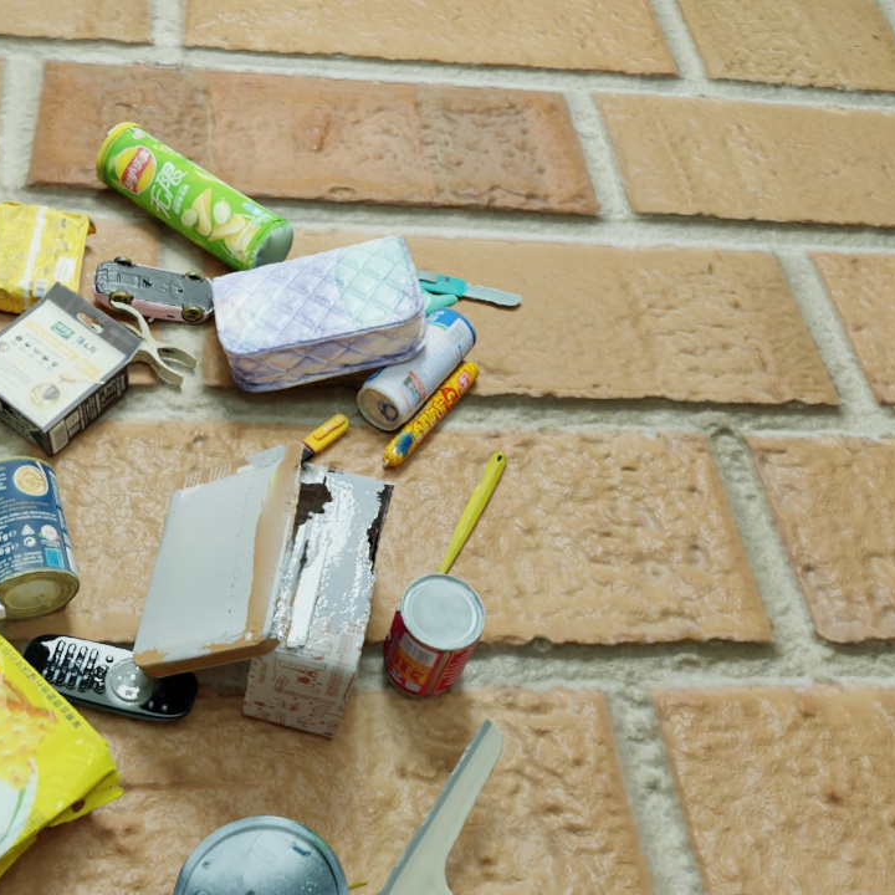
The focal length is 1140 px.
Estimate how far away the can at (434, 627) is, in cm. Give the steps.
Opposite edges: (460, 580), (404, 692)
Real size across the line of sight ≈ 9.8 cm
Apparent size = √((460 - 404)² + (692 - 580)²) = 125 px
Distance from the camera = focal length × real size / apparent size = 1140 × 9.8 / 125 = 89.4 cm
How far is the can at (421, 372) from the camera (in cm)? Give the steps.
Opposite edges: (466, 318), (367, 422)
Real size across the line of sight ≈ 13.6 cm
Apparent size = √((466 - 367)² + (422 - 318)²) = 144 px
Distance from the camera = focal length × real size / apparent size = 1140 × 13.6 / 144 = 107.7 cm
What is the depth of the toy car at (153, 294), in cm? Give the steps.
Opposite edges: (93, 278), (212, 305)
Real size across the line of sight ≈ 11.9 cm
Apparent size = √((212 - 93)² + (305 - 278)²) = 122 px
Distance from the camera = focal length × real size / apparent size = 1140 × 11.9 / 122 = 111.2 cm
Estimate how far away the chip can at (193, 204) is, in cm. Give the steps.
Opposite edges: (101, 142), (284, 259)
Real size across the line of sight ≈ 22.2 cm
Apparent size = √((284 - 101)² + (259 - 142)²) = 217 px
Distance from the camera = focal length × real size / apparent size = 1140 × 22.2 / 217 = 116.6 cm
